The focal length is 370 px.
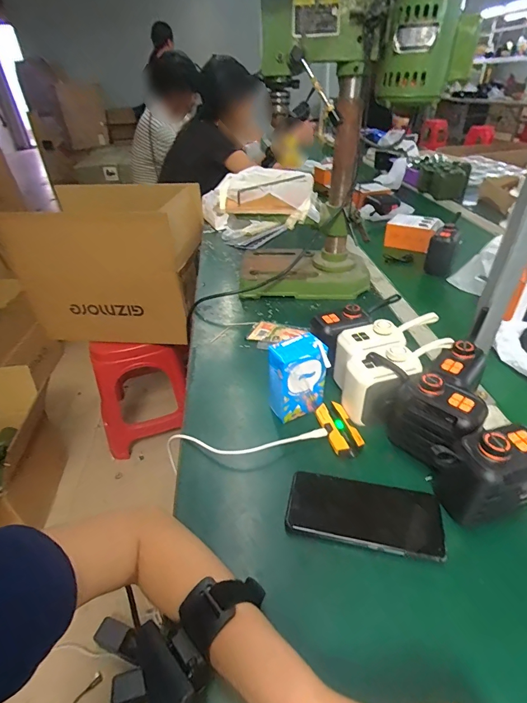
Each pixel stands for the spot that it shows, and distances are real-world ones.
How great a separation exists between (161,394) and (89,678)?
1162mm

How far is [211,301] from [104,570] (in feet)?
1.821

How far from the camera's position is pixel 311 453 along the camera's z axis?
46.6 cm

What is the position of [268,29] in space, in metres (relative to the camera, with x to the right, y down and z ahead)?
(0.010, -0.599, 0.693)

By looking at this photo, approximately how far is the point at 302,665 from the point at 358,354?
0.328m

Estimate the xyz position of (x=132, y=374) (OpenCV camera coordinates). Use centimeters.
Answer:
(-57.9, 10.0, 164.4)

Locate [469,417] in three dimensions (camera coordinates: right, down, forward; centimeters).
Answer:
(21.6, 6.9, 39.0)

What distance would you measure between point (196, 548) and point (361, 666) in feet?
0.578

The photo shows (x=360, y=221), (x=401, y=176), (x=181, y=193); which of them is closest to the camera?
(x=360, y=221)

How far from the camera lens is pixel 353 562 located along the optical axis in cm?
37.3

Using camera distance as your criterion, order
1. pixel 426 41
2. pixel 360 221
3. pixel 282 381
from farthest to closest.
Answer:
pixel 360 221 → pixel 426 41 → pixel 282 381

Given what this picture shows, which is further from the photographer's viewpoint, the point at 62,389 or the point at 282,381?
the point at 62,389

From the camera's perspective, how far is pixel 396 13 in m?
0.555

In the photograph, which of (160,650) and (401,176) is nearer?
(160,650)

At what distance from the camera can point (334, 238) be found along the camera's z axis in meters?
0.805

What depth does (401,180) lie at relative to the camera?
1482 millimetres

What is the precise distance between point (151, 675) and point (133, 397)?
5.780ft

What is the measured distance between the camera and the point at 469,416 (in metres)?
0.391

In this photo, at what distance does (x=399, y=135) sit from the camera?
228.1 centimetres

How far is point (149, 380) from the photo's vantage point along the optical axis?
1.926m

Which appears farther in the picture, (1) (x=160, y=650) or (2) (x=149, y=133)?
(2) (x=149, y=133)

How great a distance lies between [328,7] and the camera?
562mm

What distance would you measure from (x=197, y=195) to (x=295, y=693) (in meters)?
1.202
